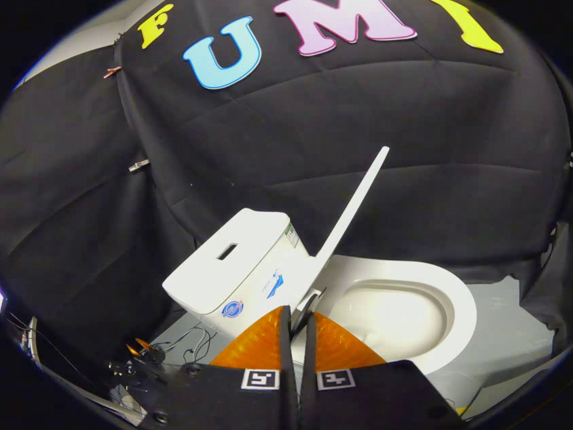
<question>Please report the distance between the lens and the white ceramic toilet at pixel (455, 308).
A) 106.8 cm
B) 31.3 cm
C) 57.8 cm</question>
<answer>B)</answer>
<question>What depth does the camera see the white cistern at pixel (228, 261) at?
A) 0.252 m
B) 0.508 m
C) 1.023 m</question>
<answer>B)</answer>
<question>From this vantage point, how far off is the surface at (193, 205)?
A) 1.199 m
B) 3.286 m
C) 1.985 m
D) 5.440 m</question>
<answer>A)</answer>
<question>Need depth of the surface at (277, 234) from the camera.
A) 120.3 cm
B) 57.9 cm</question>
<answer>B)</answer>
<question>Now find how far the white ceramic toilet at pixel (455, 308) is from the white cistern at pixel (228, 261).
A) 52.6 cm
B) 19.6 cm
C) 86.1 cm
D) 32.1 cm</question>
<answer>A)</answer>
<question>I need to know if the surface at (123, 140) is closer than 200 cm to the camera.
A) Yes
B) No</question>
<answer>A)</answer>
